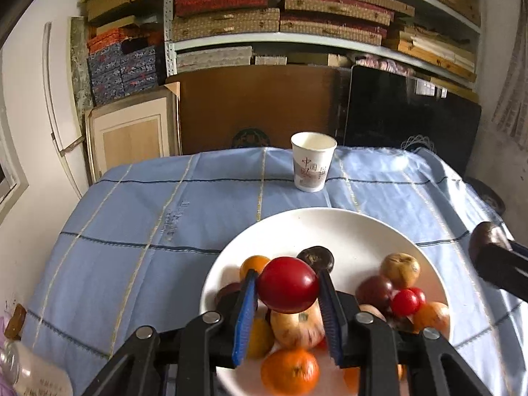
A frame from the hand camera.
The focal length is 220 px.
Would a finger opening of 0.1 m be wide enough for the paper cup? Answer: Yes.
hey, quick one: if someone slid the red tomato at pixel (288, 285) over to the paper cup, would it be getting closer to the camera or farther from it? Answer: Farther.
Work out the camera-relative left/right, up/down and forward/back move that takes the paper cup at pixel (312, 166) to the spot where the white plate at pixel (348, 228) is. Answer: Right 0.039 m / down 0.094 m / back 0.057 m.
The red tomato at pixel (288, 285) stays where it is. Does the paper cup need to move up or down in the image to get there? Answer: Down.
